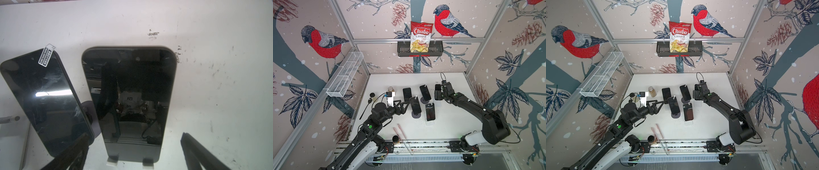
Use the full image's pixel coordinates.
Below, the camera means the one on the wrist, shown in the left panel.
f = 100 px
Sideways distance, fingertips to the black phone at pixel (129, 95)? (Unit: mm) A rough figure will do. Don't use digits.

Left four millimetres

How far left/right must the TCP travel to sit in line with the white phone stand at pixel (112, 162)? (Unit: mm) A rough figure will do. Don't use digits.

Left thirty-one millimetres

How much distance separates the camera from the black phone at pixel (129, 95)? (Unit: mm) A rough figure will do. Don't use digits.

Eighty-six millimetres

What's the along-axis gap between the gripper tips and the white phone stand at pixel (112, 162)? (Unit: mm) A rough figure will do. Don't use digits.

Eleven millimetres

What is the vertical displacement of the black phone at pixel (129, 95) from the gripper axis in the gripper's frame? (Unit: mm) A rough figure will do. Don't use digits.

Up thirty-nine millimetres

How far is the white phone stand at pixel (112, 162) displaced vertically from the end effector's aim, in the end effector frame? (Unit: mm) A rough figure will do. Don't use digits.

Down sixty-five millimetres

